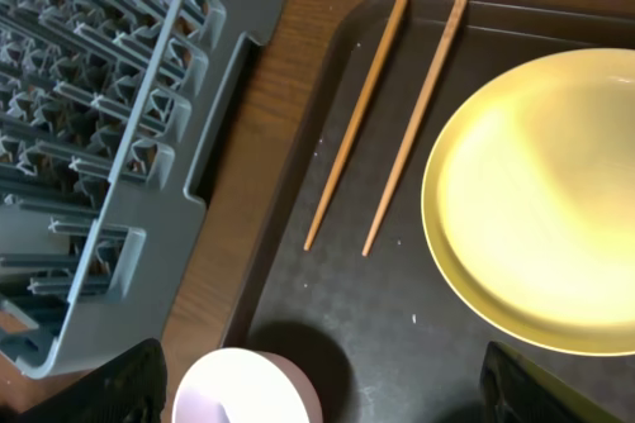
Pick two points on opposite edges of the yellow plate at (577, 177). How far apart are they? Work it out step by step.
True span ≈ 18.4 cm
Edge pixels: (574, 51), (574, 352)
Span in the image = 352 - 51 = 301 px
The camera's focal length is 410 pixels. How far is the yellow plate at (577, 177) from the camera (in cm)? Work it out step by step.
Distance from the camera = focal length × true span / span in the image = 410 × 18.4 / 301 = 25.1 cm
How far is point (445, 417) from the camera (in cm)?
27.9
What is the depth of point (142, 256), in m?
0.336
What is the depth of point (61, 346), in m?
0.302
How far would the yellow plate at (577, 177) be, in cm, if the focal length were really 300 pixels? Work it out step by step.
Distance from the camera = focal length × true span / span in the image = 300 × 18.4 / 301 = 18.3 cm
